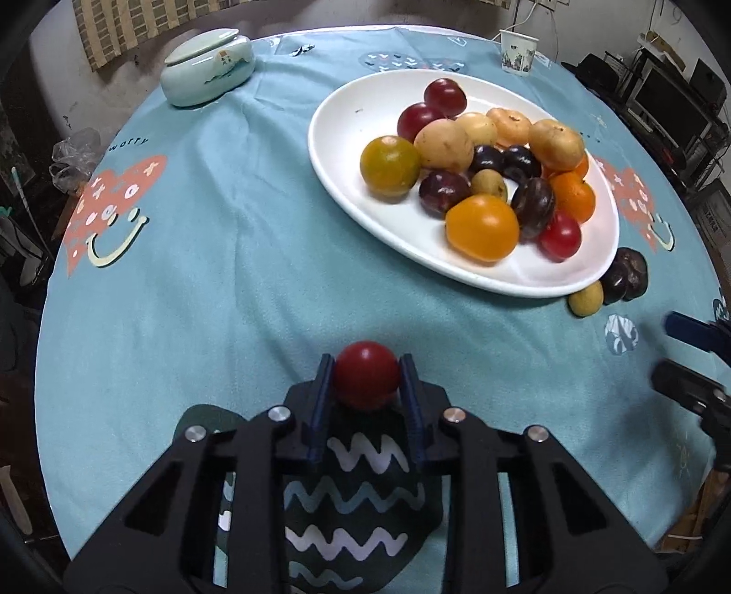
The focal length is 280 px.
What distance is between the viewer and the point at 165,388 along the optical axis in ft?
0.402

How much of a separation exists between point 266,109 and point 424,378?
279mm

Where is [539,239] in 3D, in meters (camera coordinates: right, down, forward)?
(0.111, -0.032, 0.153)

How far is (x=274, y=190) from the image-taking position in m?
0.183

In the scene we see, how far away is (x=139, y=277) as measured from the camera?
150 mm

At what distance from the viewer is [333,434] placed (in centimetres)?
12.0

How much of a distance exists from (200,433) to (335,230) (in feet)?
0.443

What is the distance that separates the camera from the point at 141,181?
0.189m

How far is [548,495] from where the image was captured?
0.136 feet

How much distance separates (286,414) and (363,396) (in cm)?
4.3

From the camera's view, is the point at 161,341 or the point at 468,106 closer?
the point at 161,341

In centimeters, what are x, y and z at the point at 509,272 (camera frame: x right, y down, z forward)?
(8.7, -1.0, 15.3)

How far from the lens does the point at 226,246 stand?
0.161 meters

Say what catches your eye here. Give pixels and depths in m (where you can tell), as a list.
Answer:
- paper cup [518, 51]
- tablecloth [205, 255]: 0.158 m
- lidded ceramic dish [208, 66]

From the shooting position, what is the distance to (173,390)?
12.3cm

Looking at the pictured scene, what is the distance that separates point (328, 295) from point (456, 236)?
3.01 inches

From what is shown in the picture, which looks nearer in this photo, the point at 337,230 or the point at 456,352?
the point at 456,352

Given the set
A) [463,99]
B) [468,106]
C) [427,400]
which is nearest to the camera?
[427,400]
